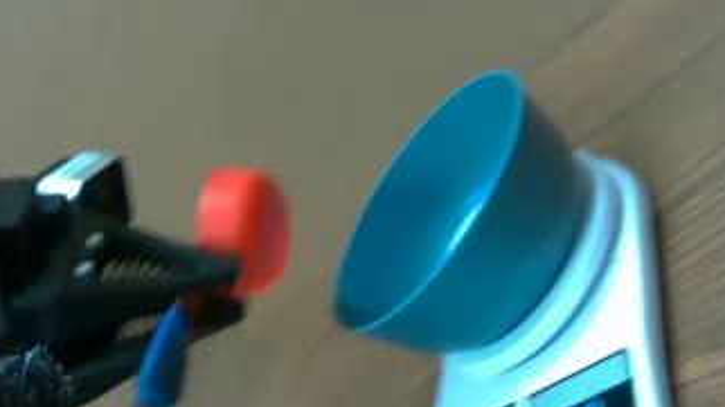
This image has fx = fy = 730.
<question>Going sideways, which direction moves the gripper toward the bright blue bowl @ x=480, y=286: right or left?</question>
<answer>right</answer>
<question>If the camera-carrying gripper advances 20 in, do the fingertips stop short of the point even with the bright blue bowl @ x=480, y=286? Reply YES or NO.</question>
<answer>NO</answer>
